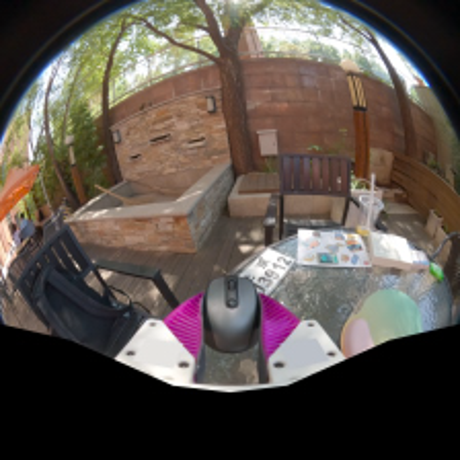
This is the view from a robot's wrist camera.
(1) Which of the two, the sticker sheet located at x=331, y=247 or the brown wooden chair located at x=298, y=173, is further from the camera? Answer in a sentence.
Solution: The brown wooden chair is more distant.
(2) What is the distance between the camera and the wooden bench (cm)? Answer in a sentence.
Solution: I'd say 249.0 cm.
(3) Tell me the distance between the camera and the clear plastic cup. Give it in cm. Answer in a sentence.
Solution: It's roughly 40.4 cm from the lens.
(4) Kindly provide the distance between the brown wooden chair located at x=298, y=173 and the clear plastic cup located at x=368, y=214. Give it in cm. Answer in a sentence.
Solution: It's about 68.4 cm.
